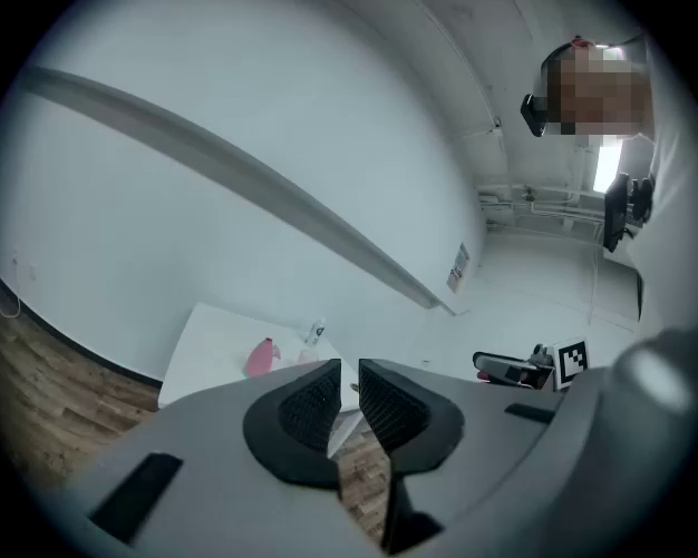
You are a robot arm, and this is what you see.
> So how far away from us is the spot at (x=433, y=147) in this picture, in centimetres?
Depth: 117.3 cm.
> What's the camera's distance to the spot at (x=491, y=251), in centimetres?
Its depth is about 230.9 cm.
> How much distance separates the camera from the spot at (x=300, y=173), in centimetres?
Maybe 71.0 cm.
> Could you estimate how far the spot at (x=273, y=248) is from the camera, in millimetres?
The spot at (x=273, y=248) sits about 878 mm away.
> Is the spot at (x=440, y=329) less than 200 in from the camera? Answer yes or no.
Yes
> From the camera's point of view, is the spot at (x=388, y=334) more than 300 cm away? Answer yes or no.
No
